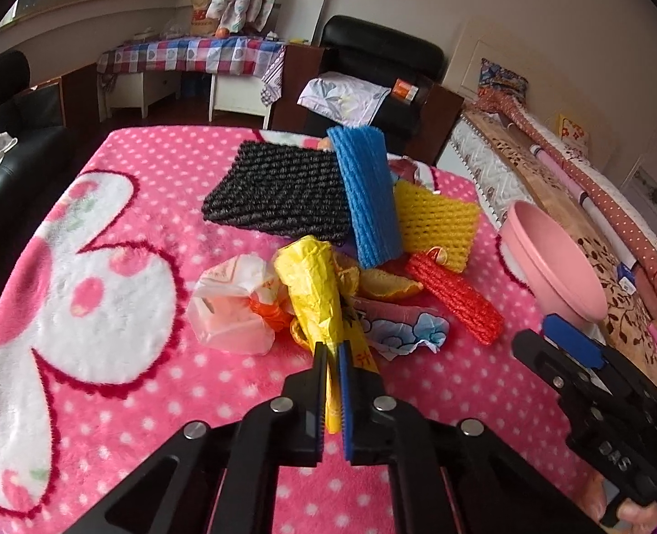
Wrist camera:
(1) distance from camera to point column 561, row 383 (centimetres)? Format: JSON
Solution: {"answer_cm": 9.9}
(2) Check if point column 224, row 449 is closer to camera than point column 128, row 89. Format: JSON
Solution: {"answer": true}
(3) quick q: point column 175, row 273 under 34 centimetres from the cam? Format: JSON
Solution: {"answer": true}
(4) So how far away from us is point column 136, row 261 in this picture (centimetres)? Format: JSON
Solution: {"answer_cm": 17.1}
